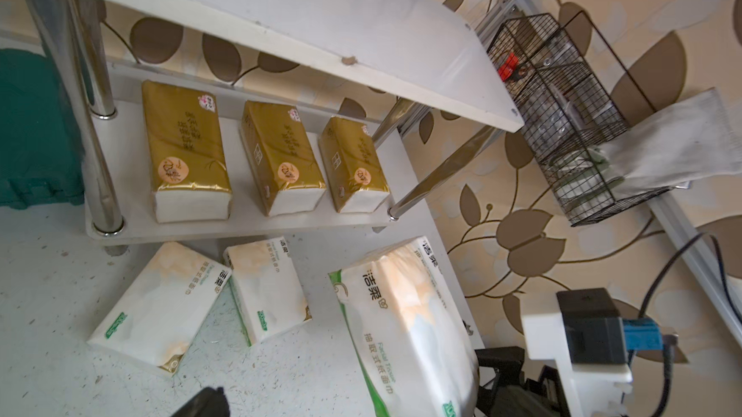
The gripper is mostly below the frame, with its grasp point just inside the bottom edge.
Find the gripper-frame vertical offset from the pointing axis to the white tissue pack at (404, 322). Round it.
The gripper's vertical error to the white tissue pack at (404, 322), expressed in its own frame, is 0.04m down.
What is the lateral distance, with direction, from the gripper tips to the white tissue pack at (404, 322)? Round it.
The side-to-side move that centers the gripper on the white tissue pack at (404, 322) is 0.03m to the right.
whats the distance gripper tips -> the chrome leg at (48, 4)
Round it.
Right now, the chrome leg at (48, 4) is 0.23m from the gripper tips.
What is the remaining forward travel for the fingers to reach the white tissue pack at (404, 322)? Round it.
Along the tool axis, the white tissue pack at (404, 322) sits beyond the tool tip by 0.08m.
